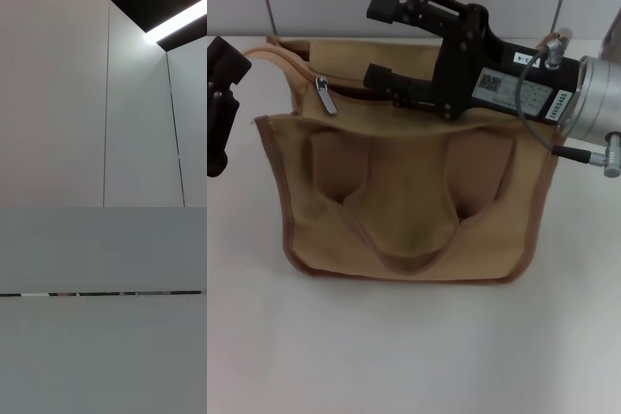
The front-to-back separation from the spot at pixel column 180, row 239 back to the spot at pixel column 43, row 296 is 13.4cm.
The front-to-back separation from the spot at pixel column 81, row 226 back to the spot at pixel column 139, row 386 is 13.3cm.
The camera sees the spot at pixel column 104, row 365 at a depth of 77.6cm.
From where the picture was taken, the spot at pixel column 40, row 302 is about 79.9cm away.
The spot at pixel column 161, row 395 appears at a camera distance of 76.5cm.
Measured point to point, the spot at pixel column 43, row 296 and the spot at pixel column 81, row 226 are 18.5cm apart.
